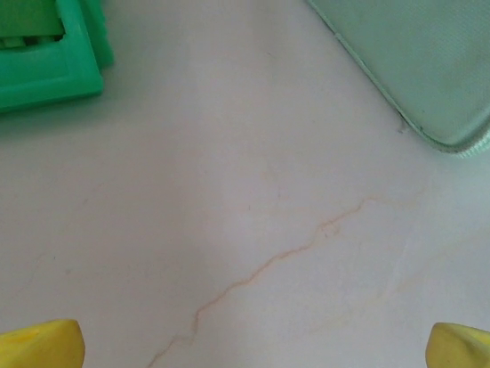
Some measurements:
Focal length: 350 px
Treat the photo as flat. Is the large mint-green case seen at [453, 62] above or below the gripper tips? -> above
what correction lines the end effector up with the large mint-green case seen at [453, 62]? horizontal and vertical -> 8.7 cm right, then 6.3 cm up
